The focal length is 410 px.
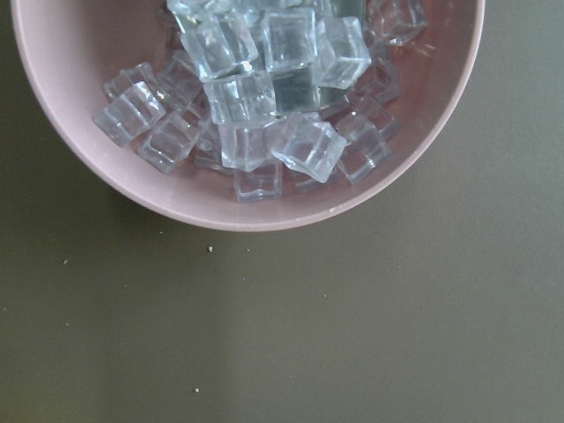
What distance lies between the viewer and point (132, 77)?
0.712 feet

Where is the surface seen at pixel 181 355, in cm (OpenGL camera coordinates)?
(-7.0, -10.1, -28.2)

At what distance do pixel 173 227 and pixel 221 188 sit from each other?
6.7 cm

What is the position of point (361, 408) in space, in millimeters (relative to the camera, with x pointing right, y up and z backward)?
(55, -139, -285)

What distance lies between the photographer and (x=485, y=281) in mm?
279

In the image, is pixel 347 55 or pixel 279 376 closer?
pixel 347 55

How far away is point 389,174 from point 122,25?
0.565 feet

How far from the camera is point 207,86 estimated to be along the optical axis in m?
0.186

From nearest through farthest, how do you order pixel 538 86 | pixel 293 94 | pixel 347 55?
pixel 347 55 < pixel 293 94 < pixel 538 86

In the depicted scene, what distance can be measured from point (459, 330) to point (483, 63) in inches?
7.15

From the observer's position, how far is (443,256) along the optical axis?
0.913ft

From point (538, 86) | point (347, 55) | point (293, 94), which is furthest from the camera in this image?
point (538, 86)

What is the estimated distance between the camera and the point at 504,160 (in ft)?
0.897

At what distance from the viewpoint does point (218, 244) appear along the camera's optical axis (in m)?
0.277

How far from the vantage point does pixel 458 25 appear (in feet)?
0.609

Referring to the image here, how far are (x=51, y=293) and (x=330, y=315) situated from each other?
192mm

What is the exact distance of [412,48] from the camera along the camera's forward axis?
0.729 feet

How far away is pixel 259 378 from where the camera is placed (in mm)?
284

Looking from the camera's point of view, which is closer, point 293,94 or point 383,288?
point 293,94

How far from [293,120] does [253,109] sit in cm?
1.9

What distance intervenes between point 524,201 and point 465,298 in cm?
7.7

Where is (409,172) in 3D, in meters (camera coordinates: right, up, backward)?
(0.085, 0.025, -0.274)
